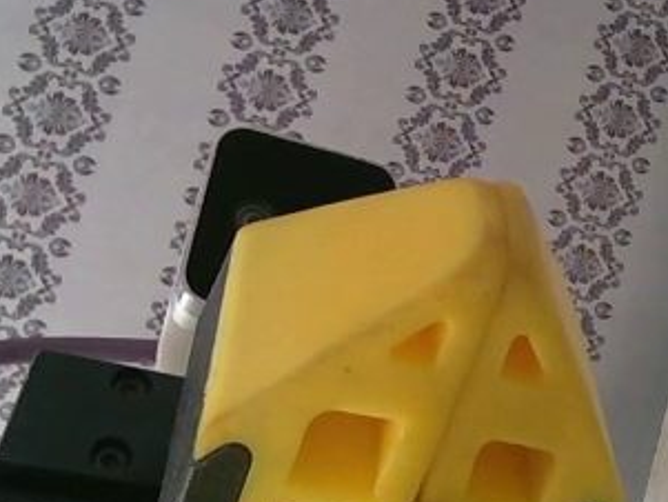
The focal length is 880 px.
1. Can you tell how far point column 45, row 440 is from the camera?
0.147 m
2. Need depth of point column 509, row 318 from the camera.
0.091 m
3. Say the depth of point column 558, row 34.
0.664 m
